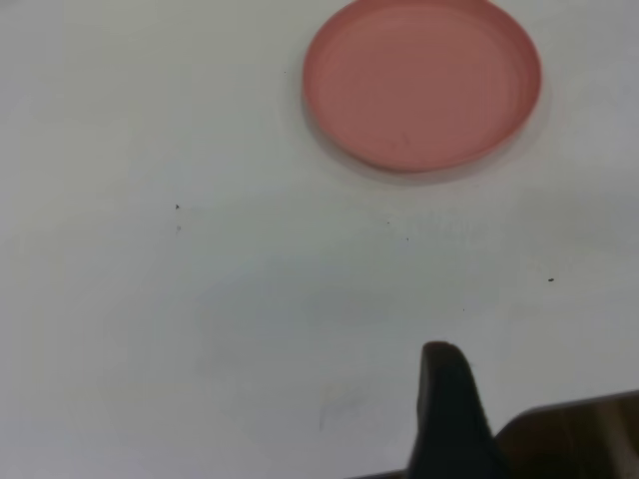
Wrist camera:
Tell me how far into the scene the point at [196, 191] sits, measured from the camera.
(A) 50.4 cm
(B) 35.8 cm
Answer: (A)
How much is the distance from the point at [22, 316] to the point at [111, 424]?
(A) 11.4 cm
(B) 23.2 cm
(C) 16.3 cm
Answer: (A)
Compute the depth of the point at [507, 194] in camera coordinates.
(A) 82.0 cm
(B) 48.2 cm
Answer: (B)
